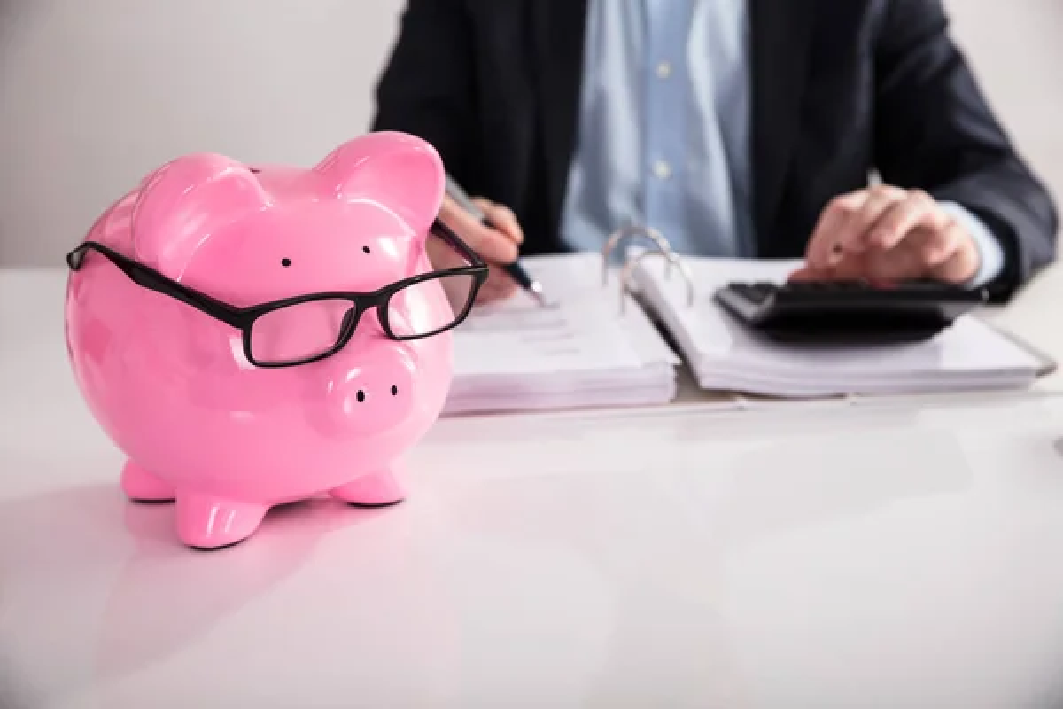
The pink piggy bank width?
=> Approx. 7.5 inches.
What's the distance from my viewpoint to the white document near (560,346)?
=> Approx. 34.5 inches.
Which object has the greater depth, the black eyeglasses or the pen near (486,222)?
=> The pen.
Guess the length of the black eyeglasses.
=> Approx. 7.3 inches.
From where this photo was taken, how far away is the pink piggy bank?
=> Approx. 24.6 inches.
